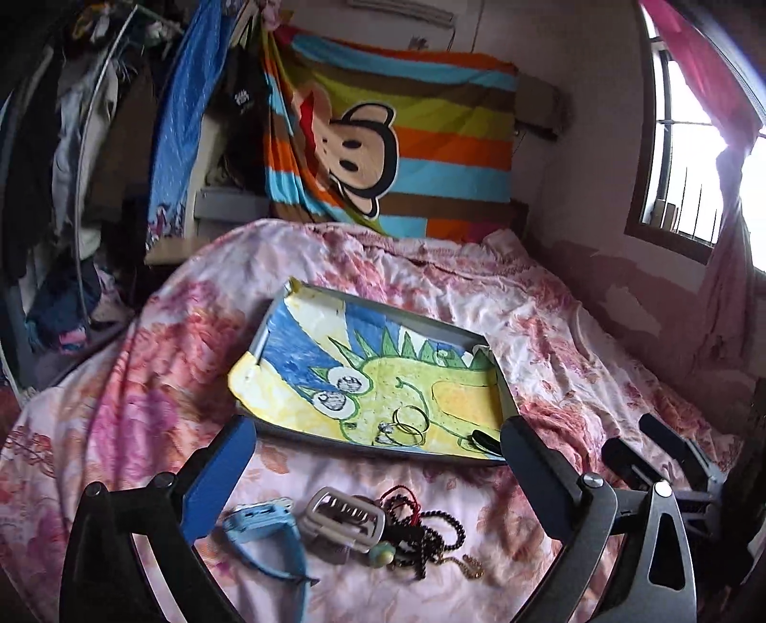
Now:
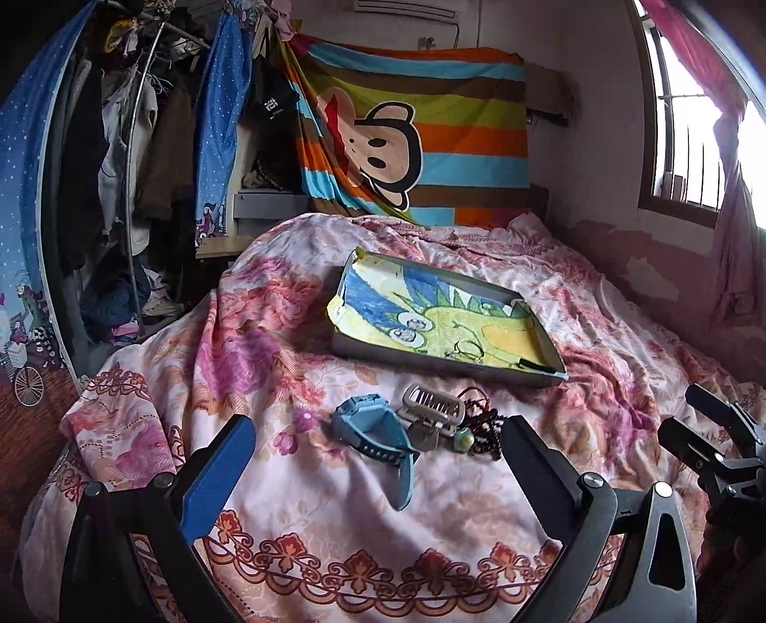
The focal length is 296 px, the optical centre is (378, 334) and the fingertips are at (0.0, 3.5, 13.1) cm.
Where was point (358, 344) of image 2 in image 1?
[264, 424]
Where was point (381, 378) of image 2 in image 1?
[293, 464]
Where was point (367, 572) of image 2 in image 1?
out of view
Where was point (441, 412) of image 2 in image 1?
[355, 524]
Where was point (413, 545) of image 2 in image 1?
out of view
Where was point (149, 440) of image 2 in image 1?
[48, 530]
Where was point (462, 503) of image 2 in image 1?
out of view
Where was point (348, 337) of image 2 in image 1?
[253, 415]
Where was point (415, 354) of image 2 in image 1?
[338, 435]
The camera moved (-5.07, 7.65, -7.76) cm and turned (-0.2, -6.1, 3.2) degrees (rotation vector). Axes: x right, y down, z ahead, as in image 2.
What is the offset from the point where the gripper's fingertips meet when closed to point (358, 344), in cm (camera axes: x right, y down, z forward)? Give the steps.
Same point in image 1: (264, 424)
Lens distortion: too large to triangulate
Depth ~ 33.9 cm
Right of the camera = (x - centre x) * depth / focal length = (358 - 378) * 33.9 / 296 = -2.3 cm
Down from the camera = (y - centre y) * depth / focal length = (344 - 334) * 33.9 / 296 = 1.1 cm
From the fingertips = (right, down, depth) - fingertips = (-2.3, 1.1, 33.9) - (0.0, 3.5, 13.1) = (-2.3, -2.4, 20.8) cm
Would the fingertips close on that exact spot? no
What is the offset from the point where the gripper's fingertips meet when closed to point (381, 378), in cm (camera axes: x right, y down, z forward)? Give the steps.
Same point in image 1: (293, 464)
Lens distortion: too large to triangulate
Depth ~ 33.9 cm
Right of the camera = (x - centre x) * depth / focal length = (381 - 378) * 33.9 / 296 = 0.3 cm
Down from the camera = (y - centre y) * depth / focal length = (378 - 334) * 33.9 / 296 = 5.0 cm
From the fingertips = (right, down, depth) - fingertips = (0.3, 5.0, 33.9) - (0.0, 3.5, 13.1) = (0.3, 1.5, 20.8) cm
Would the fingertips close on that exact spot? no
